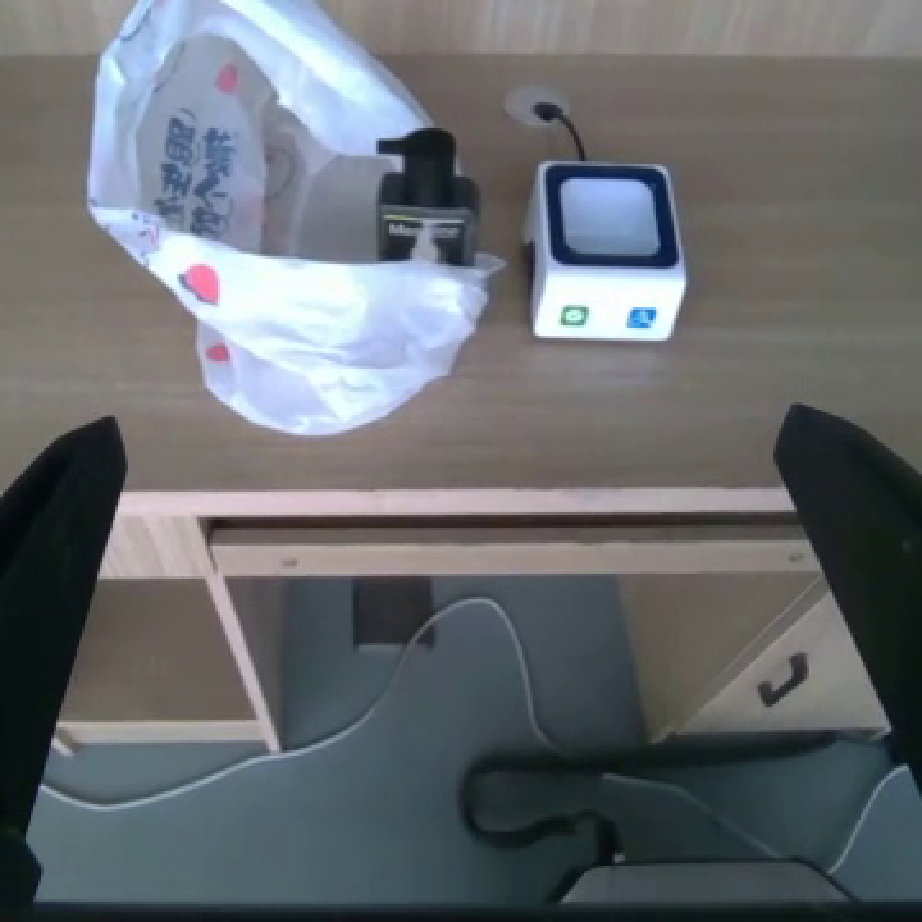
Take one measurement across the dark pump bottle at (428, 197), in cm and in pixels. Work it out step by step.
Actual size ~ 6.0 cm
Edge pixels: (380, 197), (477, 197)
Size in the image = 477 - 380 = 97 px
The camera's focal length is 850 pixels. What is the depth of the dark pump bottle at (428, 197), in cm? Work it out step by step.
Distance = focal length * actual size / size in the image = 850 * 6.0 / 97 = 52.6 cm
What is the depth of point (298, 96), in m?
0.622
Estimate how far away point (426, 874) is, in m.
1.058
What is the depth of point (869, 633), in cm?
10.6
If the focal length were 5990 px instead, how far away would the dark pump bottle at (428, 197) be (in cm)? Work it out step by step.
Distance = focal length * actual size / size in the image = 5990 * 6.0 / 97 = 370.5 cm
